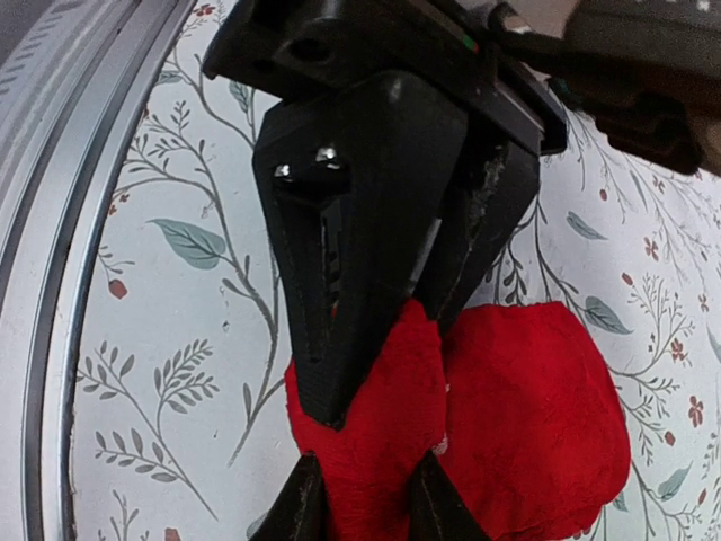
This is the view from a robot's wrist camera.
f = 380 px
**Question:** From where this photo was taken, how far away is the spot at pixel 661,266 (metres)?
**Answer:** The spot at pixel 661,266 has a depth from the camera of 0.169 metres.

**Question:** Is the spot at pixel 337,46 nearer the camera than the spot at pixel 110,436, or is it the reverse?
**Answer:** Measured from the camera, the closer of the spot at pixel 337,46 and the spot at pixel 110,436 is the spot at pixel 337,46.

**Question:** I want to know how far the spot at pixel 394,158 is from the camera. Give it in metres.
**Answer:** Relative to the camera, the spot at pixel 394,158 sits at a depth of 0.066 metres.

